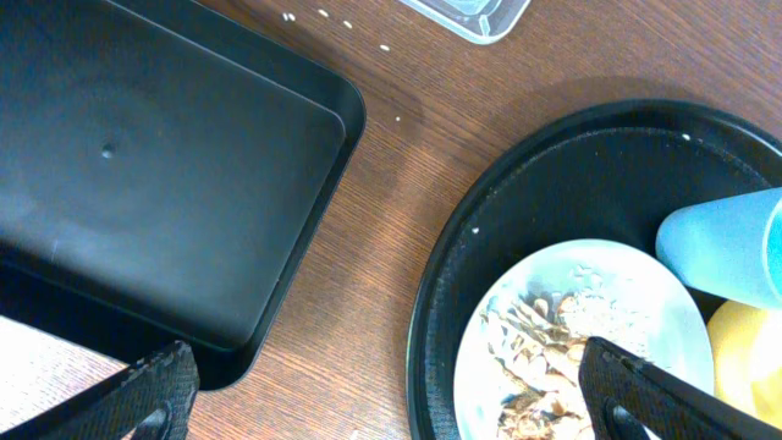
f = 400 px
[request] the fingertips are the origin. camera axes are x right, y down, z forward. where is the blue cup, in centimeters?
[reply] (19.8, -2.4, 13.9)
